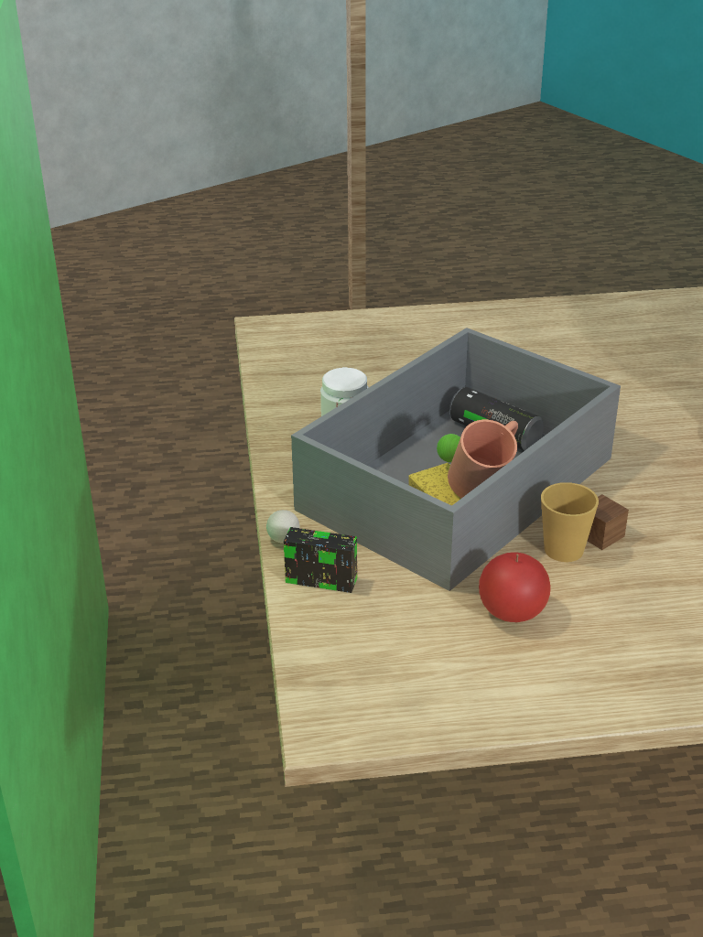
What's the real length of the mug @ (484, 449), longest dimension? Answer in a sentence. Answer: I make the mug @ (484, 449) about 0.11 m.
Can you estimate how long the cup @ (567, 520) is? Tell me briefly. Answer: 0.10 m or so.
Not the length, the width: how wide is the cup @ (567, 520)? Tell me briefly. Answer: Somewhere near 0.06 m.
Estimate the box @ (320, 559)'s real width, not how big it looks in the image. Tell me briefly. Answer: Around 0.09 m, I'd say.
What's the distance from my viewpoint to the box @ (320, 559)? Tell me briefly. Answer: Somewhere near 1.52 m.
